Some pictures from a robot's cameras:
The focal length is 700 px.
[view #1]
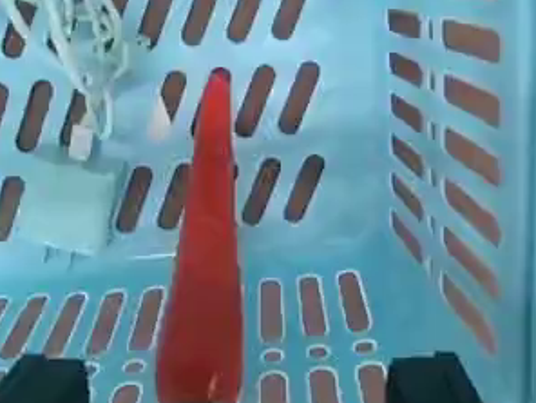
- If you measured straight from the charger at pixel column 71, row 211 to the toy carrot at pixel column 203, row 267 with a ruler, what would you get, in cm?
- 9.5 cm
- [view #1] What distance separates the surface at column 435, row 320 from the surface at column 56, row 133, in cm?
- 20.3 cm
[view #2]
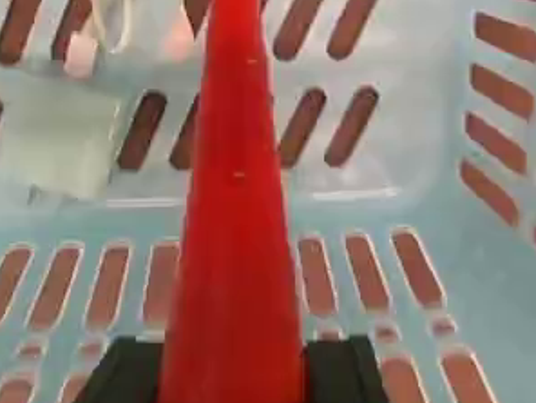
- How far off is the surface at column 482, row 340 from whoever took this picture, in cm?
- 22.8 cm
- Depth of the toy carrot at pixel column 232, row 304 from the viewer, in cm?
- 12.5 cm
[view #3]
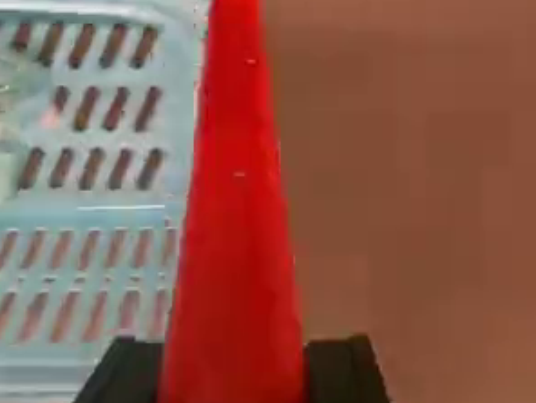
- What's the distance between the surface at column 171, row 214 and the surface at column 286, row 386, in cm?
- 42.5 cm
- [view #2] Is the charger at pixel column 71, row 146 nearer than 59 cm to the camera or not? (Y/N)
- Y
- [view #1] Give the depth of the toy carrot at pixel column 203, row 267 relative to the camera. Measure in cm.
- 28.0 cm
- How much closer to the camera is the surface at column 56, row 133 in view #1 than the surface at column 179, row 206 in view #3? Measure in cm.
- 18.7 cm
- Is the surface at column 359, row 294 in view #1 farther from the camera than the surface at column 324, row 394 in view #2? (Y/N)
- Y
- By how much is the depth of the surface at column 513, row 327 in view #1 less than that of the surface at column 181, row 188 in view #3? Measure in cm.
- 32.3 cm
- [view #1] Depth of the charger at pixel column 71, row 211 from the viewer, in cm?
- 34.1 cm
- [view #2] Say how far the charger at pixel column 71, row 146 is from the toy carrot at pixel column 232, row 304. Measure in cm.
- 16.3 cm
